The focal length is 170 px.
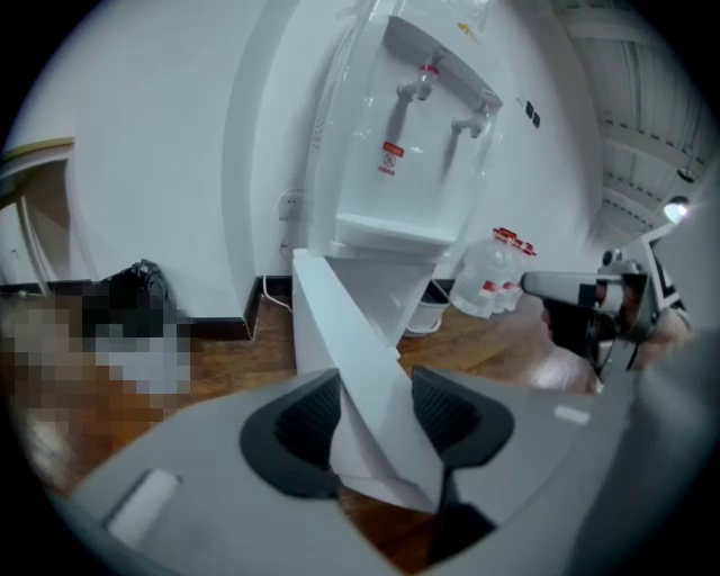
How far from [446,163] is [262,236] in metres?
0.57

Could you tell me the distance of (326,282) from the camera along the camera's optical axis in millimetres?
167

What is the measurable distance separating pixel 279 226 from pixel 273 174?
17.1 cm

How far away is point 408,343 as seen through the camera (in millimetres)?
607

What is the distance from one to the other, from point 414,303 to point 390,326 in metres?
0.11

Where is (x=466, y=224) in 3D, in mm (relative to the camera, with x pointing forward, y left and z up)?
(284, -199, 118)

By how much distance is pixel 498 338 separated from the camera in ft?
2.44

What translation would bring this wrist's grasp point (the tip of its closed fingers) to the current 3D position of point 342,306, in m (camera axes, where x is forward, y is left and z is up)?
(0.037, 0.025, 0.035)

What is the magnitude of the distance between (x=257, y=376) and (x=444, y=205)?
1.987 feet

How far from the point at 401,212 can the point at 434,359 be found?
547 millimetres

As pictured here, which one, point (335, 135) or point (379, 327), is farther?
point (379, 327)

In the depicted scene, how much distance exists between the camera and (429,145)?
20.3 cm

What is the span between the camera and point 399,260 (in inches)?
10.66

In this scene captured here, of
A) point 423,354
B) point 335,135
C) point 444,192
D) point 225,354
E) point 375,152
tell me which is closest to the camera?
point 335,135

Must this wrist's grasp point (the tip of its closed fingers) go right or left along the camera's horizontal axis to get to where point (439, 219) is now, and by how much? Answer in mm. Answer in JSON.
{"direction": "right", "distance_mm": 136}

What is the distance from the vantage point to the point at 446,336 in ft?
2.23

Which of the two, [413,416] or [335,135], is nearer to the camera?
[413,416]

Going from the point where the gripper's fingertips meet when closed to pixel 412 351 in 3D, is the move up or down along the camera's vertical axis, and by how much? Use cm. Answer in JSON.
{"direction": "down", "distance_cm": 18.7}

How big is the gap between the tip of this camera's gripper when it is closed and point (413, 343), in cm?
56.2

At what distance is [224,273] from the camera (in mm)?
344

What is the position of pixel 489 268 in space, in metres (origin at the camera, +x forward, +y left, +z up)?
(0.748, -0.653, 0.091)

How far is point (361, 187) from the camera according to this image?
210 millimetres

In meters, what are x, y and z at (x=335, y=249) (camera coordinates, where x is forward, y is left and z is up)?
(0.221, 0.035, 0.049)

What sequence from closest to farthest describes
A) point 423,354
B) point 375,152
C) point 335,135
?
point 335,135, point 375,152, point 423,354

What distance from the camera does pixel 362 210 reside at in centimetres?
22.9

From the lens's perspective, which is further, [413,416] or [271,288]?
[271,288]

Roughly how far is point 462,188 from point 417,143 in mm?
122
